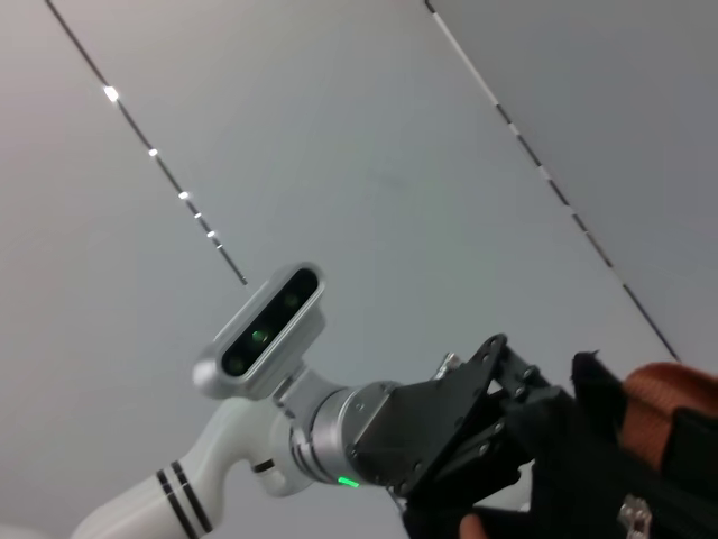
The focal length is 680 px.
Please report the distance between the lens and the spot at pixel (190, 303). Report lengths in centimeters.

About 84.3 cm

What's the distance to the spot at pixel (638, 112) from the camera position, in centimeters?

About 67.4 cm

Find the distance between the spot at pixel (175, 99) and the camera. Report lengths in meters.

About 0.865 m

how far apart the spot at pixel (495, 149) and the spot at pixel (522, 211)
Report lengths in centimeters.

About 8.9 cm

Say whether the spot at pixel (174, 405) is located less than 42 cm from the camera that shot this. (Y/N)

N

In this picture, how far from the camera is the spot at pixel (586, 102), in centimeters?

About 74.0 cm

